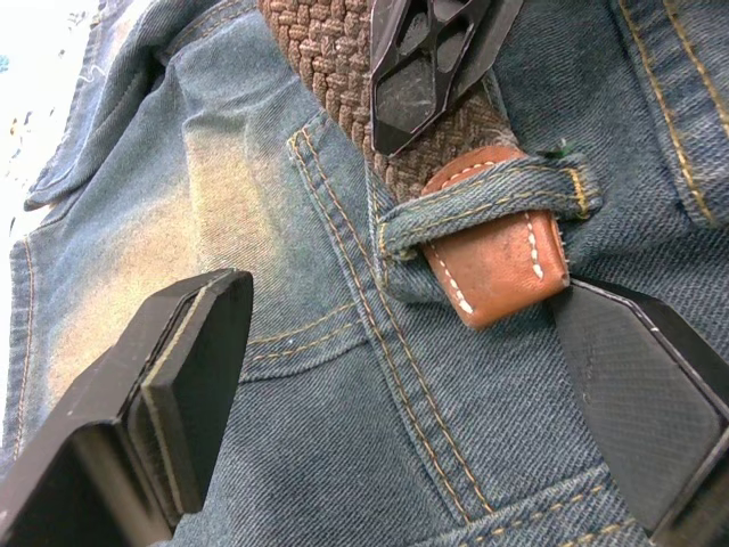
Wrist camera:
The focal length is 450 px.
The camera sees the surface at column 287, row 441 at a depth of thirteen centimetres.
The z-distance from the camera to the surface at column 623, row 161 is nine centimetres.
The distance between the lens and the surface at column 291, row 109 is seventeen centimetres.
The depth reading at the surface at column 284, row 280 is fourteen centimetres.
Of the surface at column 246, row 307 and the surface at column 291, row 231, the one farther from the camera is the surface at column 291, row 231.
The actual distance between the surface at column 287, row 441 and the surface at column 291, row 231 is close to six centimetres.
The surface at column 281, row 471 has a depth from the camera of twelve centimetres.
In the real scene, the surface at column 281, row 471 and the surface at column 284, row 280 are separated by six centimetres, point to point.
